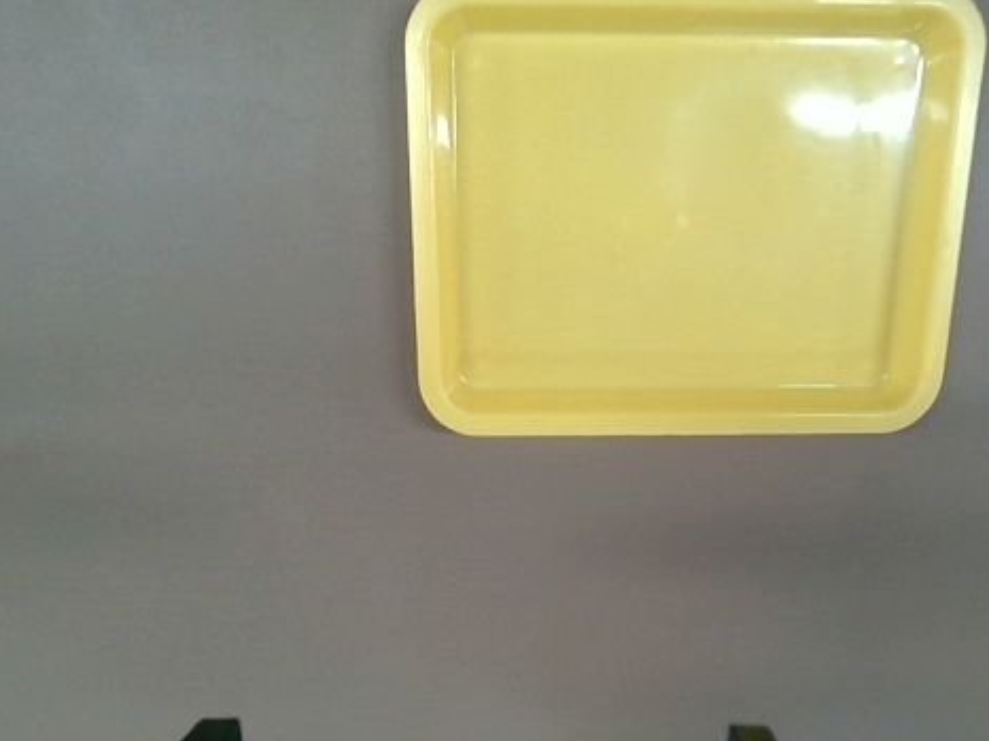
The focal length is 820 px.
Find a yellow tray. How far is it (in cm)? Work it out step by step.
Pixel: (690, 187)
Edges: (412, 205), (962, 205)
Size in the image = 962 - 412 = 550 px
True size ≈ 33.1 cm
Depth = focal length · true size / size in the image = 820 · 33.1 / 550 = 49.3 cm
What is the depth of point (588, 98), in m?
0.49
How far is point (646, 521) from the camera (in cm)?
56.9
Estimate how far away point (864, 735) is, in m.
0.62
